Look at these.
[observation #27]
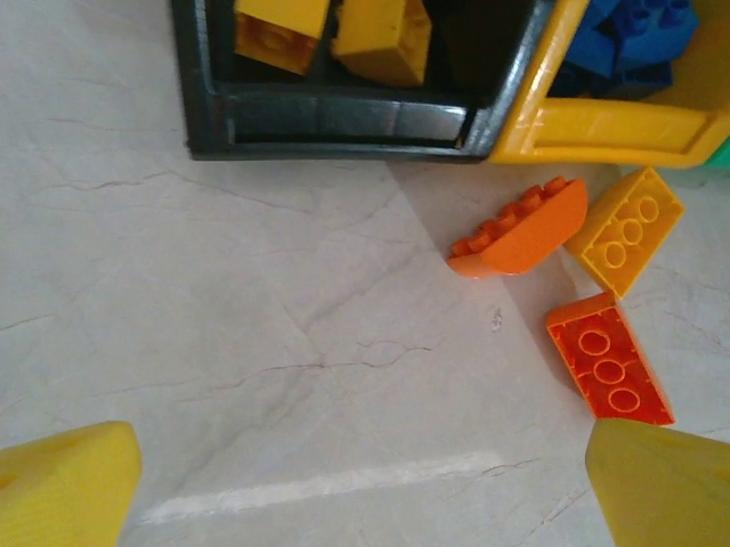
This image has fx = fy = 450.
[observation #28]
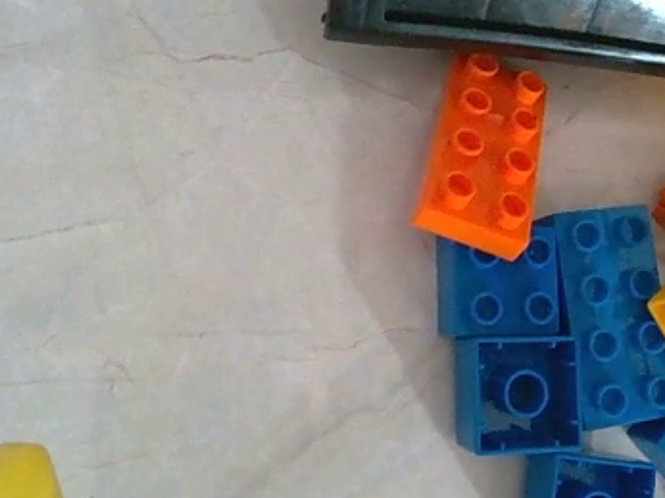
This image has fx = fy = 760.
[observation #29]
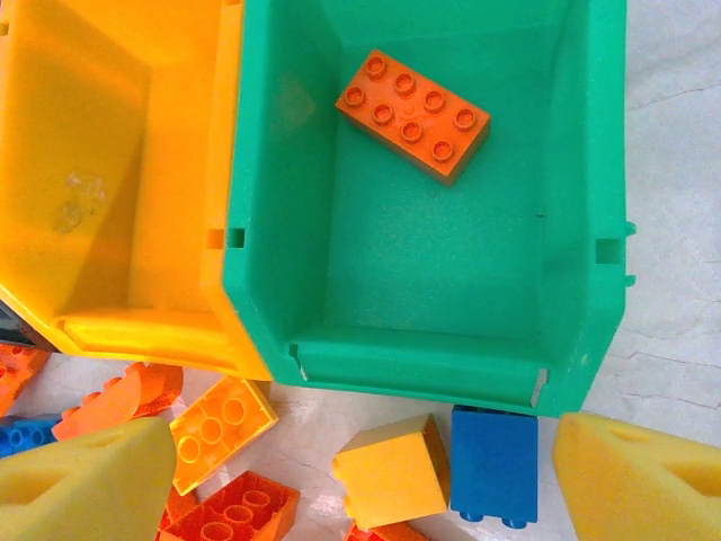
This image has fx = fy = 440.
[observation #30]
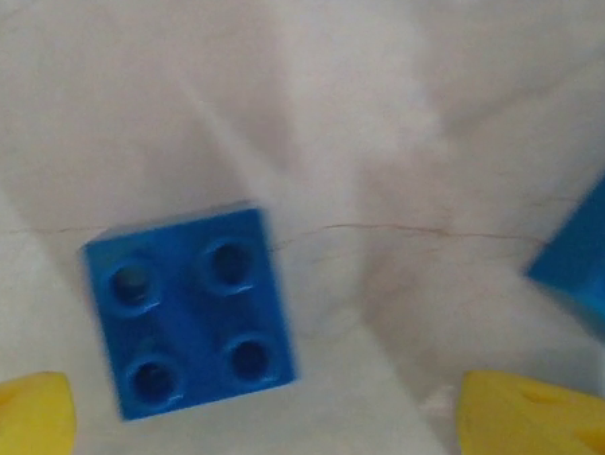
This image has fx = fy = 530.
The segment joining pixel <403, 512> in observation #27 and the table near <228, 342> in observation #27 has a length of 11cm.
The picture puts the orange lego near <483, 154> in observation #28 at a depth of 21cm.
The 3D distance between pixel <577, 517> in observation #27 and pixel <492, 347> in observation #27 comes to 10cm.
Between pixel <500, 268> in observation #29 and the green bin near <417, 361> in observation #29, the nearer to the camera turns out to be the green bin near <417, 361> in observation #29.
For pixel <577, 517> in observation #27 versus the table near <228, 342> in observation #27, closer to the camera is the table near <228, 342> in observation #27.
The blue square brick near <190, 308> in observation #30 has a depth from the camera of 9cm.
